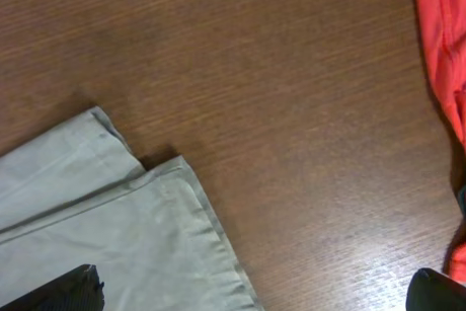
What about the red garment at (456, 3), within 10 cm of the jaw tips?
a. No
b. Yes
a. No
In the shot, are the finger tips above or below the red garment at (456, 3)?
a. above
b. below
b. below
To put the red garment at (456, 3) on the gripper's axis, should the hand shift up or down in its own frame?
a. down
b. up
b. up
